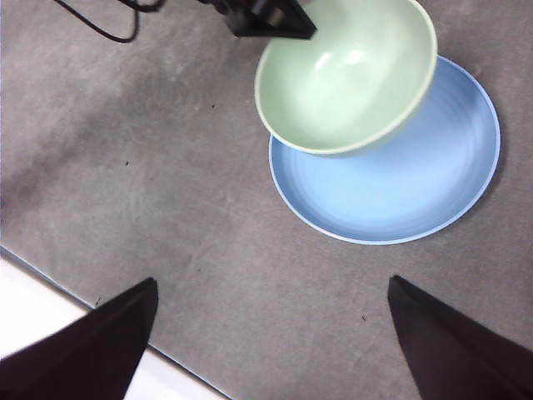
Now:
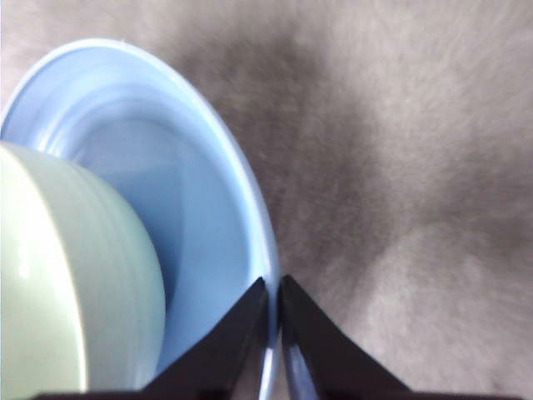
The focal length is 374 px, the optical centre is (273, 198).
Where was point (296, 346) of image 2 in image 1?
on the gripper
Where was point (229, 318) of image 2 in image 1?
on the gripper
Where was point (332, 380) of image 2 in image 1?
on the gripper
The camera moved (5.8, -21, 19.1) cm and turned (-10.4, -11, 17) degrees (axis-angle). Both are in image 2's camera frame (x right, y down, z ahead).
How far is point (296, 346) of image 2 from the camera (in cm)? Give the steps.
In image 1: it moves with the camera, so can't triangulate
Estimated depth ≈ 8.9 cm
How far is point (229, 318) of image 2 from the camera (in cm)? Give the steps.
In image 1: it moves with the camera, so can't triangulate
Estimated depth ≈ 9.2 cm
